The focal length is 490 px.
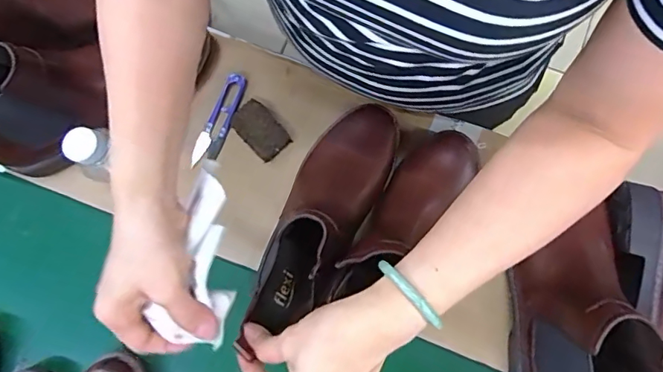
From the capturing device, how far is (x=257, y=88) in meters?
0.592

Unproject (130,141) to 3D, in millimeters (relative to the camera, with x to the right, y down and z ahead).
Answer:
(-139, -33, 346)

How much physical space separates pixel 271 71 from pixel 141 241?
0.306m

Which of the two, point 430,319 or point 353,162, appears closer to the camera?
point 430,319

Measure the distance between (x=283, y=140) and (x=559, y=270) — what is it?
32.2cm

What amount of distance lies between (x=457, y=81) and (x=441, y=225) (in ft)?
0.436

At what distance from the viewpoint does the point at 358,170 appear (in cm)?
51.2

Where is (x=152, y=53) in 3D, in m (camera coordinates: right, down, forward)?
(-0.130, -0.098, 0.356)

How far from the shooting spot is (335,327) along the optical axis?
335 mm

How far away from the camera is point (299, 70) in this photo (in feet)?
1.928

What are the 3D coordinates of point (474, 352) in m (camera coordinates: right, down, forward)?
(0.150, 0.170, 0.518)

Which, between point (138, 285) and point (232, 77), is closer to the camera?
point (138, 285)

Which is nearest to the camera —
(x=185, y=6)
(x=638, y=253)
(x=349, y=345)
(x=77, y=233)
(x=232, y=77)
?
(x=349, y=345)

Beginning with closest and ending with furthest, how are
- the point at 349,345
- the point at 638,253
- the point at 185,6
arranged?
the point at 349,345
the point at 185,6
the point at 638,253

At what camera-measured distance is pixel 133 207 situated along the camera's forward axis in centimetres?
34.7

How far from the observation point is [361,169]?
1.681ft

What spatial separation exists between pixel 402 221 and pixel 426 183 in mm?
61

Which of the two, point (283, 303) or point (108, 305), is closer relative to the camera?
point (108, 305)

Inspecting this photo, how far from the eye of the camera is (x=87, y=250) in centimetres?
72.4

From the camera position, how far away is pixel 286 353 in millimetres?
351

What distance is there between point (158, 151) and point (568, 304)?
36.4 centimetres

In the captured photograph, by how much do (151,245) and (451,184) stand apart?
307 mm

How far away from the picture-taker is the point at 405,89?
1.450 ft
